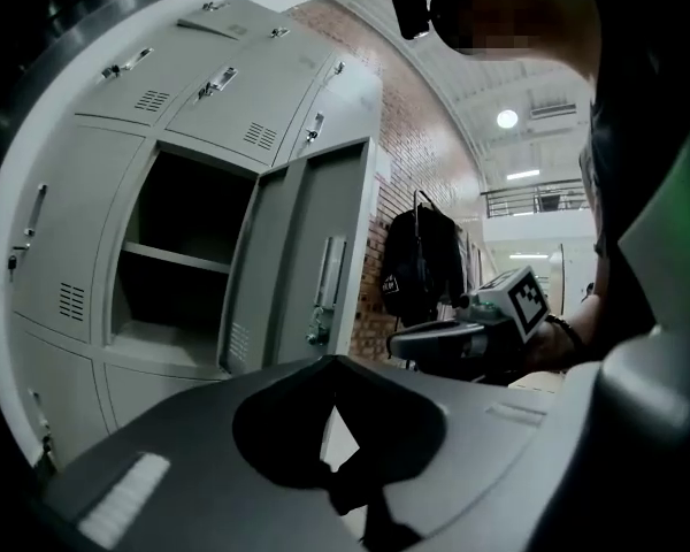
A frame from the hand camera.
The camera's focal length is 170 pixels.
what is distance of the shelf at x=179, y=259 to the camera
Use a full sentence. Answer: The camera depth at the shelf at x=179, y=259 is 0.241 meters.
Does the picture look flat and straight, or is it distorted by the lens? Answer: It is distorted, with a wide fisheye look that bends straight lines and dark areas around the edges.
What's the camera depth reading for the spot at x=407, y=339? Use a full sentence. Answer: The depth of the spot at x=407, y=339 is 0.169 meters.
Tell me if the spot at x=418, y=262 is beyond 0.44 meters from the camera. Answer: yep
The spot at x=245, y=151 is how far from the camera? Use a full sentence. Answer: The camera is separated from the spot at x=245, y=151 by 0.301 meters.
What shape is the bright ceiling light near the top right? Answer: It looks round.
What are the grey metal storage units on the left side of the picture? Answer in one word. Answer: Lockers
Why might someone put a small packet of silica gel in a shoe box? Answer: To absorb moisture
